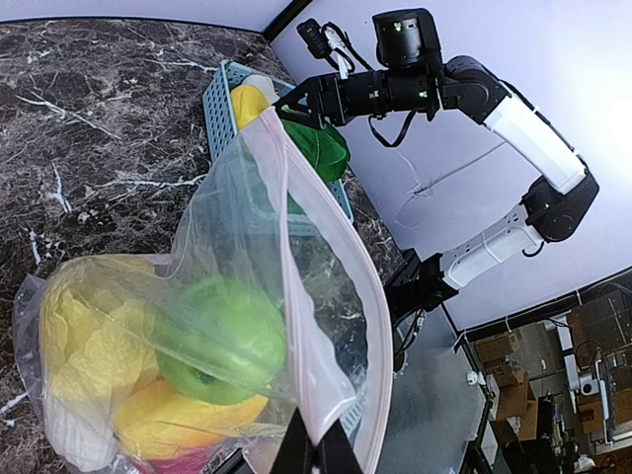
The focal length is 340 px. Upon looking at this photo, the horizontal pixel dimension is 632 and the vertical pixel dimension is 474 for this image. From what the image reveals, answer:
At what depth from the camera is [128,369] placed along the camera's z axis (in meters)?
0.169

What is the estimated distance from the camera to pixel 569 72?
1.661 feet

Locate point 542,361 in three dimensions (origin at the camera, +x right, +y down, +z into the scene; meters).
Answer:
(2.919, 1.535, 3.311)

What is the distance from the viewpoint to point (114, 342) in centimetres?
16.8

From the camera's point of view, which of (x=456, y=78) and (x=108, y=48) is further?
(x=108, y=48)

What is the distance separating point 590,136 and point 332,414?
2.591 feet

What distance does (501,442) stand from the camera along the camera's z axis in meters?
2.558

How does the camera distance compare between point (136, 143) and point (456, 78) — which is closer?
point (456, 78)

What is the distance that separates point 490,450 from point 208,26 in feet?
5.753

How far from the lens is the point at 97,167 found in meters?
0.366

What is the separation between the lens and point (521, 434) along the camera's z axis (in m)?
2.473

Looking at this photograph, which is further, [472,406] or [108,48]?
[472,406]

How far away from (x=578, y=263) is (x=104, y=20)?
1.116 metres

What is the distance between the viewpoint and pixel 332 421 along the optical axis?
78 millimetres

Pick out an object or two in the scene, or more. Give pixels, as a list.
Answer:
- pinkish zipper (375,316)
- pale yellow cabbage (88,326)
- green apple (213,336)

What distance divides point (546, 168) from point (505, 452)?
11.702 feet

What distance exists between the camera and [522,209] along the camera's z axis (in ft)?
1.524

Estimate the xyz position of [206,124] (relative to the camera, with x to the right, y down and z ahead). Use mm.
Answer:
(-165, -186, 518)
